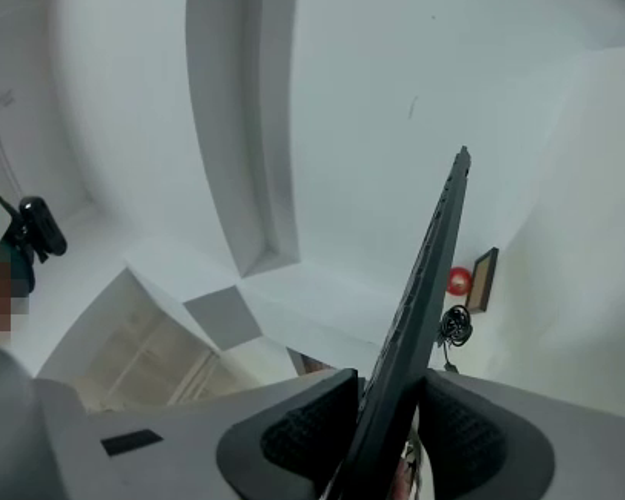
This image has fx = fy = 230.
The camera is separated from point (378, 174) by 47.5 centimetres.
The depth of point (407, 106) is 36.0 centimetres.
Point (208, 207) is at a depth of 80.4 centimetres.
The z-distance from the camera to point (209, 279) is 91.8 centimetres.
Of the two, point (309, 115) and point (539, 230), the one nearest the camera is point (539, 230).
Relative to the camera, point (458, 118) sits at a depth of 32.5 centimetres.
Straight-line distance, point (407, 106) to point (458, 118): 9.6 centimetres.
